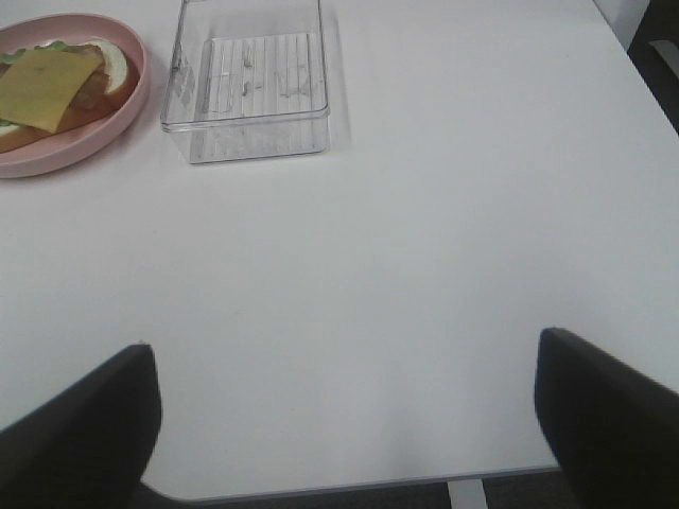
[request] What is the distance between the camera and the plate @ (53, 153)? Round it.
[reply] Maybe 17in.
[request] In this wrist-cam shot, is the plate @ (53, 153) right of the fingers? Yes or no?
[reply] no
